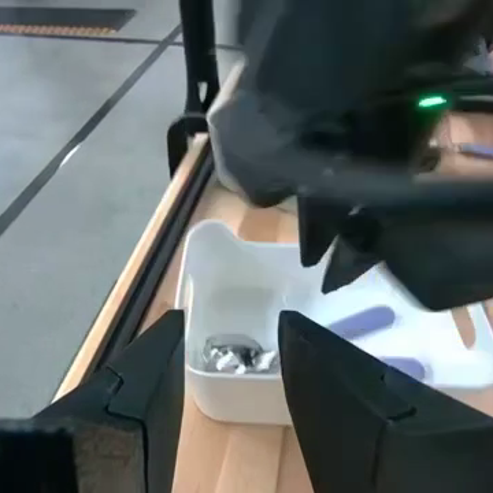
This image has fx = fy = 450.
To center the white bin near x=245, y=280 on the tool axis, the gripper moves 3 cm right and 10 cm down.
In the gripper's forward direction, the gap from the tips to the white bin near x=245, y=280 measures 25 cm.
